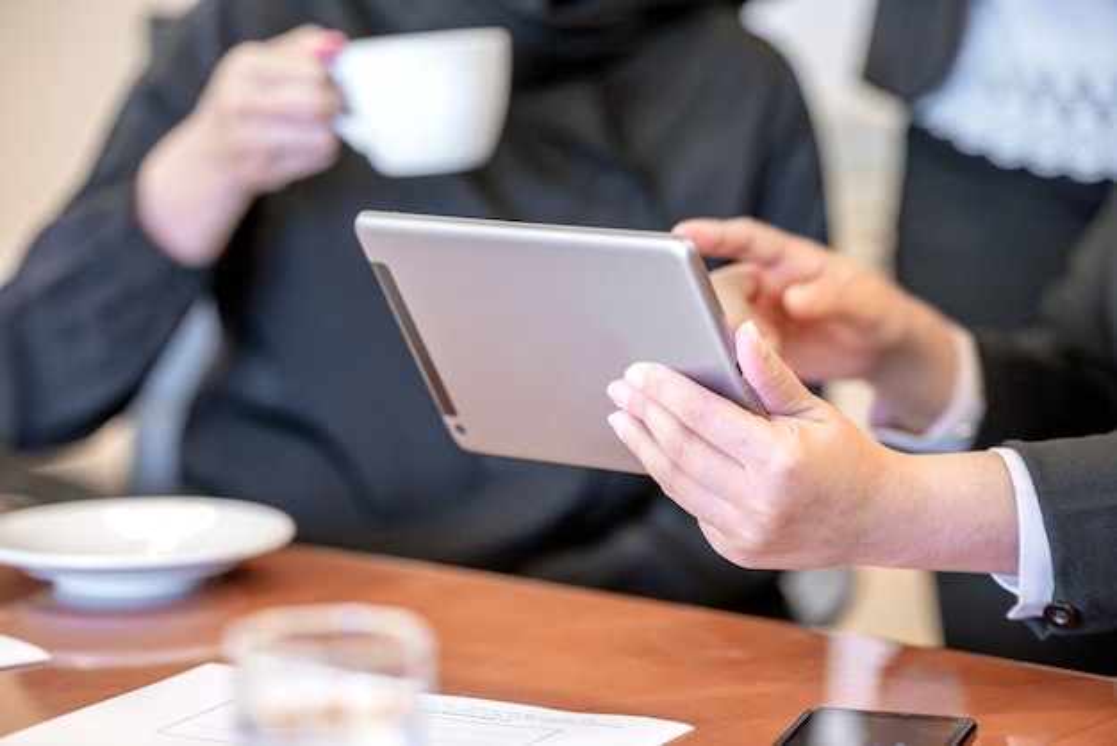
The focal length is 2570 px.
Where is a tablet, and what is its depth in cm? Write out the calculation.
Pixel: (545, 325)
Edge pixels: (384, 293), (759, 400)
Size in pixels = √((759 − 384)² + (400 − 293)²) = 390 px
Actual size ≈ 18.4 cm
Depth = focal length × actual size / size in pixels = 2570 × 18.4 / 390 = 121.3 cm
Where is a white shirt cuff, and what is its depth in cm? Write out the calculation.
Pixel: (1030, 545)
Edge pixels: (1019, 454), (1034, 616)
Size in pixels = √((1034 − 1019)² + (616 − 454)²) = 163 px
Actual size ≈ 7.7 cm
Depth = focal length × actual size / size in pixels = 2570 × 7.7 / 163 = 121.4 cm
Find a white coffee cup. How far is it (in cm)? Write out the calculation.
Pixel: (425, 99)
Edge pixels: (338, 118), (511, 82)
Size in pixels = √((511 − 338)² + (118 − 82)²) = 177 px
Actual size ≈ 9.8 cm
Depth = focal length × actual size / size in pixels = 2570 × 9.8 / 177 = 142.3 cm
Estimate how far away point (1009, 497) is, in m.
1.204
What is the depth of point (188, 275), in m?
1.610
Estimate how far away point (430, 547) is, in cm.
162.6
